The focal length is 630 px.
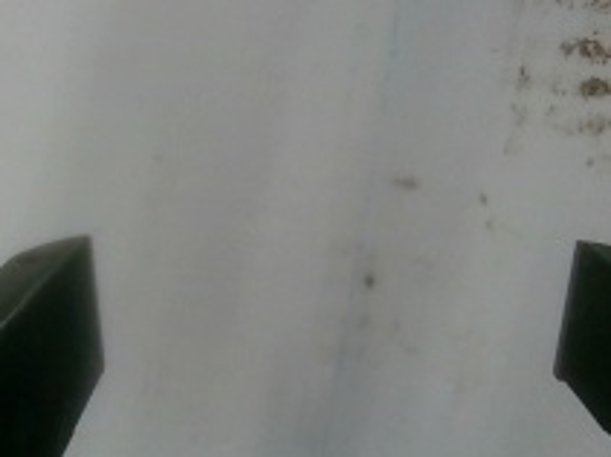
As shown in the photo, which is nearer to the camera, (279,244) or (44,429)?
(44,429)

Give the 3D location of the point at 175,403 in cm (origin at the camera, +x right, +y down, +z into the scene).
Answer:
(-4.2, 5.7, 19.9)

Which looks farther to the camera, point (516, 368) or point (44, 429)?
point (516, 368)

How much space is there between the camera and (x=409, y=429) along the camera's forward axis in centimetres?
19.1

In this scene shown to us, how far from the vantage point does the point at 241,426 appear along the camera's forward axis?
197 mm

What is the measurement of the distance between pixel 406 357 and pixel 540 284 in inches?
1.74

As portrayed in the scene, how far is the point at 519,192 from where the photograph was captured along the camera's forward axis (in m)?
0.188

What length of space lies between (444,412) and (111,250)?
0.382 feet

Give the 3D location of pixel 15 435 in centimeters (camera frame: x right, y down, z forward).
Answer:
(-3.5, 2.5, 7.3)

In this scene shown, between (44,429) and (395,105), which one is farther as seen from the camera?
(395,105)

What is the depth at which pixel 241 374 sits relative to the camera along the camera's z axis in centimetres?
19.7

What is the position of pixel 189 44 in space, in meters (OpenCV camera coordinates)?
(-0.037, -0.058, 0.198)

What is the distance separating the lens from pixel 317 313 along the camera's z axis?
194 mm

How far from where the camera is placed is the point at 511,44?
188 millimetres

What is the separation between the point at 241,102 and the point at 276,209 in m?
0.035

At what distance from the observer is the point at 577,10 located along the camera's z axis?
0.612ft

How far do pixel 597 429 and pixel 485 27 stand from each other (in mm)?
122

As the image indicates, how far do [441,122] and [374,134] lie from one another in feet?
0.065

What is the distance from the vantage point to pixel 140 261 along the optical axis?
0.656 ft

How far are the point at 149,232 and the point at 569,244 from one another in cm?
12.7

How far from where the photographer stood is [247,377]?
0.197m
